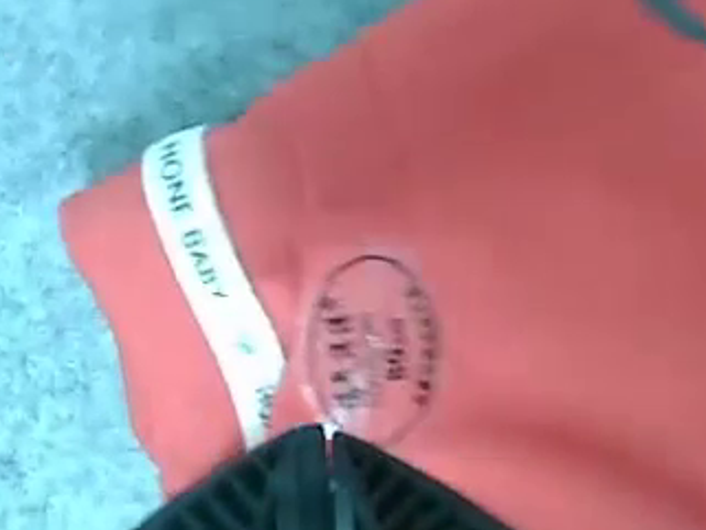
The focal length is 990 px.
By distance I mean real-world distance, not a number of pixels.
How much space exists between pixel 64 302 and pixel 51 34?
0.156 ft

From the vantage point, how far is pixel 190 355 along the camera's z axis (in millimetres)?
165

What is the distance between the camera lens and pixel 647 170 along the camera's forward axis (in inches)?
6.00

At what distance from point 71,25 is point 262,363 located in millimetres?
66

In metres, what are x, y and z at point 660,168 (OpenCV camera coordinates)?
(0.048, -0.015, 0.152)

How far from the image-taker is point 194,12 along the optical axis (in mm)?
168

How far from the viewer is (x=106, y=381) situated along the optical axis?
186 millimetres

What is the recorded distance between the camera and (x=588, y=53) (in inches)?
5.94

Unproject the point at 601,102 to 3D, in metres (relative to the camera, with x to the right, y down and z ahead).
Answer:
(0.038, -0.025, 0.151)

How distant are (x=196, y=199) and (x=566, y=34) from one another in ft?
0.204

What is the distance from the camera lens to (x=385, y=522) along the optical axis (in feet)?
0.360

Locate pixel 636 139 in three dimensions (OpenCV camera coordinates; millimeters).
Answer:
(44, -19, 152)

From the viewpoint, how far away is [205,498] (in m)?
0.112

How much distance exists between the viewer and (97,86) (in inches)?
6.79

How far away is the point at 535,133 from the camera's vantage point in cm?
15.3
